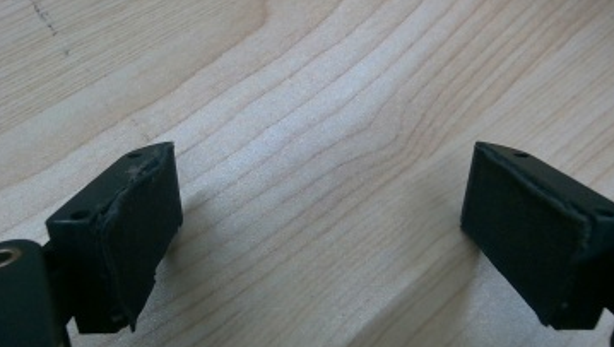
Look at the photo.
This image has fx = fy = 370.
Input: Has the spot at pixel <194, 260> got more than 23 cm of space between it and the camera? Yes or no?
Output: no
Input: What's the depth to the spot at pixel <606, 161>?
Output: 11.2 cm or so.
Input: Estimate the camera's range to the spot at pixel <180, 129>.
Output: Roughly 11.2 cm from the viewpoint.
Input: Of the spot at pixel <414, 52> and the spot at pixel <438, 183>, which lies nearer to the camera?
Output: The spot at pixel <438, 183>, it seems.
